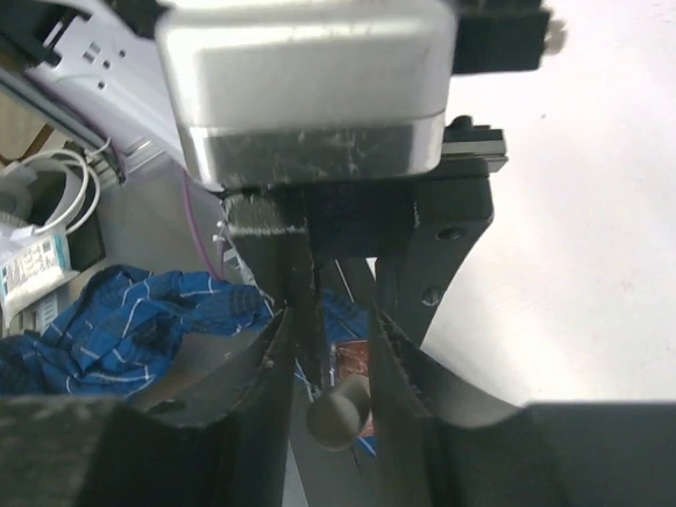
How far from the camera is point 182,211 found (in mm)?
717

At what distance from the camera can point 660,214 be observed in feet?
1.52

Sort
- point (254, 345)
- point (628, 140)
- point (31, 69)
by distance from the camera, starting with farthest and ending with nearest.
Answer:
point (31, 69)
point (628, 140)
point (254, 345)

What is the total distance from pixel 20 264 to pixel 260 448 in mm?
797

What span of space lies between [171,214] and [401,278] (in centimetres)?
64.9

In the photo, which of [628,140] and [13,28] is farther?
[628,140]

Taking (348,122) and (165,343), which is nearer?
(348,122)

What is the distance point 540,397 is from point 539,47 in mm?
446

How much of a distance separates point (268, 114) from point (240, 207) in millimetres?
51

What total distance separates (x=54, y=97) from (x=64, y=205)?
0.547 feet

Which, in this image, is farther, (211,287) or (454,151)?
(211,287)

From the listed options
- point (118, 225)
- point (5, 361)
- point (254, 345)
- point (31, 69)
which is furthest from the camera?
point (118, 225)

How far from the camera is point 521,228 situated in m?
0.51

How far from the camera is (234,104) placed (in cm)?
6.5

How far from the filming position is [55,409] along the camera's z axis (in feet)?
0.11

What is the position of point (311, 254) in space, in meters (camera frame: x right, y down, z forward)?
(-0.008, 0.000, 0.130)

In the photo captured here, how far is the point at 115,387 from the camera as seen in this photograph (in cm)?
56.2

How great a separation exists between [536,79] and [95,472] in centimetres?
65.3

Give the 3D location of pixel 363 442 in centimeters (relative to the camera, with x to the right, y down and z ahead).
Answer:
(2.7, 20.0, 47.4)

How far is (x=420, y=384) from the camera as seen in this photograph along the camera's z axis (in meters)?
0.08

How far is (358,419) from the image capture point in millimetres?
124

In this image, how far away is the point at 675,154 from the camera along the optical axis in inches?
18.96

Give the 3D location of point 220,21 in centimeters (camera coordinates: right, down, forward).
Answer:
(-1.5, -3.0, 5.9)
